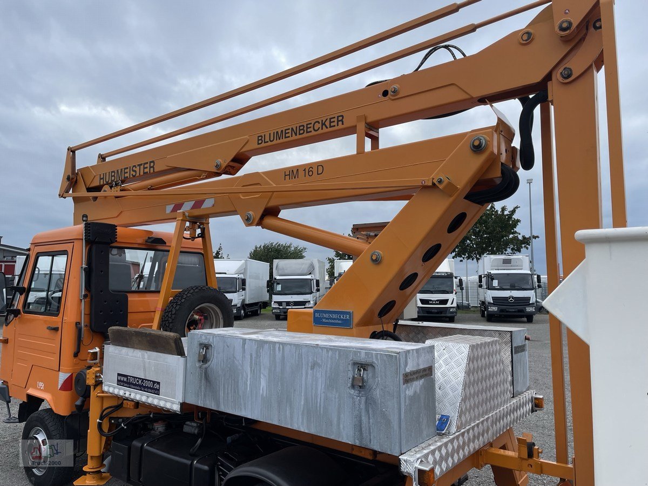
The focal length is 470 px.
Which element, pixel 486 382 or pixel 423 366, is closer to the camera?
pixel 423 366

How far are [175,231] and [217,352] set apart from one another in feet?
6.43

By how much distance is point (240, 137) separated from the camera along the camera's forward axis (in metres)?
4.39

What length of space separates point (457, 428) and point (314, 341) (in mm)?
894

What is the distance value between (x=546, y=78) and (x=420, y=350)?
75.5 inches

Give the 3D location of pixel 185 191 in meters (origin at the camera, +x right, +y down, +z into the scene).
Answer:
(-1.25, -0.46, 4.23)

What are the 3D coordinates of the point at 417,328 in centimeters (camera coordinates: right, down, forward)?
(82, 75, 415)

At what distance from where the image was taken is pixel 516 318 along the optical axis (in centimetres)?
2367

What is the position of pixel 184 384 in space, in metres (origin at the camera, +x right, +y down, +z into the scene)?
(-0.93, 0.94, 3.12)

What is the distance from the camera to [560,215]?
2764 millimetres

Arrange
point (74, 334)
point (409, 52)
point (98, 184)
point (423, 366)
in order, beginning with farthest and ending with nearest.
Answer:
point (98, 184), point (74, 334), point (409, 52), point (423, 366)

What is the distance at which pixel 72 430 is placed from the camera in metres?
4.33

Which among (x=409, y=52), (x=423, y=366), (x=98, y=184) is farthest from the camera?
(x=98, y=184)

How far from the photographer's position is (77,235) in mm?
4430

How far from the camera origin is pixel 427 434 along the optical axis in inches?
91.7

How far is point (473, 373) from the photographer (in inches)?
106

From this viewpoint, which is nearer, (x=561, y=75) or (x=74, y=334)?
(x=561, y=75)

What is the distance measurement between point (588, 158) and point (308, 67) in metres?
2.32

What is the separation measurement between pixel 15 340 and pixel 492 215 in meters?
28.3

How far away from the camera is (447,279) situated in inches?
819

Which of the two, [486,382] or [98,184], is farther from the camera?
[98,184]

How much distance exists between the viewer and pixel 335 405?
2328 mm

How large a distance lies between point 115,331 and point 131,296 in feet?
3.11
